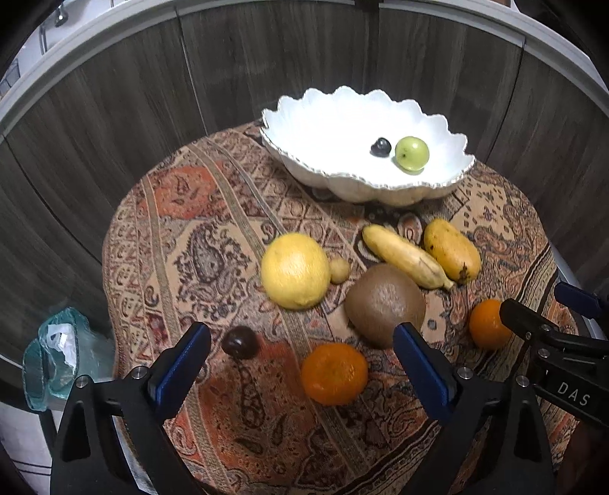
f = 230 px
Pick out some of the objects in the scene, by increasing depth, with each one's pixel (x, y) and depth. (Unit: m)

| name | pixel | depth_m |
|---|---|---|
| brown round fruit | [384, 297] | 0.150 |
| small tan round fruit | [295, 270] | 0.161 |
| yellow mango | [460, 259] | 0.176 |
| small tan round fruit | [340, 269] | 0.198 |
| yellow banana | [397, 251] | 0.198 |
| green apple | [412, 153] | 0.262 |
| small black fruit | [382, 147] | 0.289 |
| white scalloped bowl | [323, 140] | 0.323 |

